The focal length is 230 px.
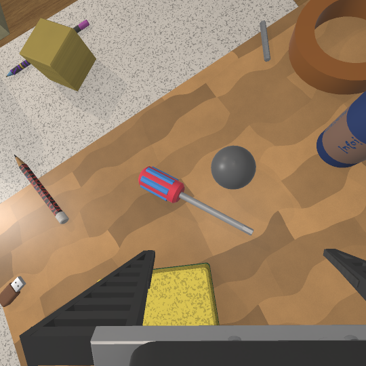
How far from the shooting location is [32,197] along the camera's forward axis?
0.930 ft

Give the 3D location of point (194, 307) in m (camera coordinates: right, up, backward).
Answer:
(0.009, -0.108, -0.197)

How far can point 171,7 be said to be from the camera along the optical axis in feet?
0.989

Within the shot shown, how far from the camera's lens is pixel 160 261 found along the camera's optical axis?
242mm

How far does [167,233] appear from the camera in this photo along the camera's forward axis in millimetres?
246

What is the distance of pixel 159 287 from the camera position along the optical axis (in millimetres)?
205

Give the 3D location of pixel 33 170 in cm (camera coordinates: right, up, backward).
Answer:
(-19.4, 1.6, -29.1)

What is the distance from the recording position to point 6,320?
25.9 cm

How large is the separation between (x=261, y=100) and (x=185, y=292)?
21.4 cm

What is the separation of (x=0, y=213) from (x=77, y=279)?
5.46 inches

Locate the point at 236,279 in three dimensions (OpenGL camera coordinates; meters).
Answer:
(0.052, -0.095, -0.226)

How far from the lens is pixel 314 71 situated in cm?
23.1

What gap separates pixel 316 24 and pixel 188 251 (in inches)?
11.08

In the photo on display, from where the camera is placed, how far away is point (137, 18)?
0.308 metres

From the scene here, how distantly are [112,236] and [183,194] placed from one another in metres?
0.095

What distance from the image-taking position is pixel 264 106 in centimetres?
25.4

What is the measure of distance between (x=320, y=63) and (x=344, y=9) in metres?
0.081
